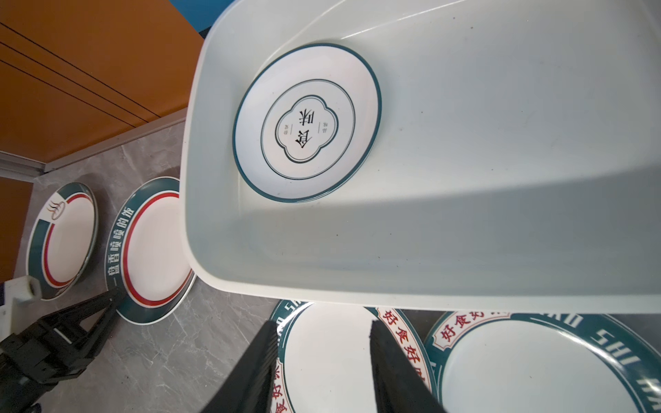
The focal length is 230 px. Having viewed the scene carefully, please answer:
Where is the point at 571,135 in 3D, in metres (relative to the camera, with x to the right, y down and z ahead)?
(0.227, -0.055, 0.212)

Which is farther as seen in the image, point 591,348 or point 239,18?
point 239,18

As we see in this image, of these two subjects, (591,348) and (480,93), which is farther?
(480,93)

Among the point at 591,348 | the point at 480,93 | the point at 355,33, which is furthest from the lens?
the point at 355,33

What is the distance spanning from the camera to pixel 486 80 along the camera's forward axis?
24.7 cm

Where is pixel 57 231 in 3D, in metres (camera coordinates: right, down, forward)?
(-0.536, 0.061, 0.468)

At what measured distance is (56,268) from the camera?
1.458 feet

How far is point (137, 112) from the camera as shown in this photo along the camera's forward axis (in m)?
0.455

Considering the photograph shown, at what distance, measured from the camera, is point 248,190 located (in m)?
0.316

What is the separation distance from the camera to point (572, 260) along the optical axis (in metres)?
0.197

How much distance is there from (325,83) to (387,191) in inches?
5.72

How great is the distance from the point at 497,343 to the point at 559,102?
0.218m

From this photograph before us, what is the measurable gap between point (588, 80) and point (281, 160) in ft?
1.025

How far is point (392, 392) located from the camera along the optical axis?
0.066m

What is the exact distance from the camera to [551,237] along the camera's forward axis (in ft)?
0.668

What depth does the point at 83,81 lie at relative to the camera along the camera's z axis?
0.374 m

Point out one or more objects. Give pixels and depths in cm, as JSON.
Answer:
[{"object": "plastic bin", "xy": [465, 250], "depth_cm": 22.3}]

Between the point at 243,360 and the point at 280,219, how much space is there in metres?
0.228
